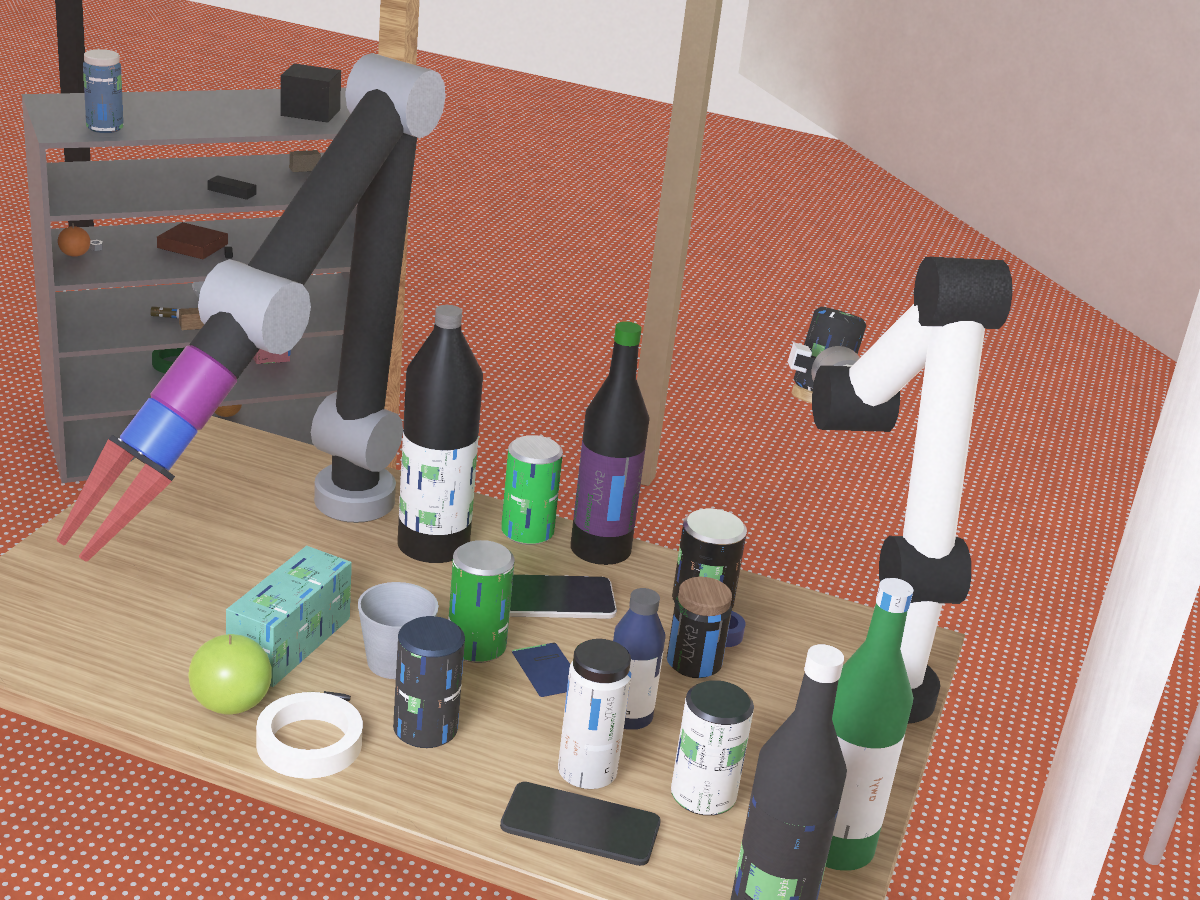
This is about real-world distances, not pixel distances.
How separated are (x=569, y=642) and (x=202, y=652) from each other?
16.28 inches

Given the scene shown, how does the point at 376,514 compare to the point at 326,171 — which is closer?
the point at 326,171

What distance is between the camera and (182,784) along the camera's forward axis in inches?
103.41

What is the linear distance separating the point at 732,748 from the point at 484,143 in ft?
13.968

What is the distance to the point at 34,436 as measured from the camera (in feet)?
11.591

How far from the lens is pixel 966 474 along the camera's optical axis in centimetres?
383.2

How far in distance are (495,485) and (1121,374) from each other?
190.1 cm

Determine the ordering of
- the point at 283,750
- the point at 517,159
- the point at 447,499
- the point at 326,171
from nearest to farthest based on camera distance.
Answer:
1. the point at 283,750
2. the point at 326,171
3. the point at 447,499
4. the point at 517,159

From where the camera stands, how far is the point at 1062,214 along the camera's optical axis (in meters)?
4.915

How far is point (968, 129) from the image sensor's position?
208.36 inches

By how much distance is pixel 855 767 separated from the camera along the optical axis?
4.844 ft

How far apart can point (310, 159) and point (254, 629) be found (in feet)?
6.466

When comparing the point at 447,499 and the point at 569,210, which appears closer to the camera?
the point at 447,499

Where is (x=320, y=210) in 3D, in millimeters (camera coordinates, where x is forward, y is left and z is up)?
(1678, 291, 250)

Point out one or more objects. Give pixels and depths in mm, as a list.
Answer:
- phone (581,823): 1544 mm

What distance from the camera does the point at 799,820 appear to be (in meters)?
1.360

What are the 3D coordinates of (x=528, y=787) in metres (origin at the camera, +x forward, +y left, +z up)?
(1.580, 0.070, -0.331)

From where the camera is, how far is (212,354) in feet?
5.237
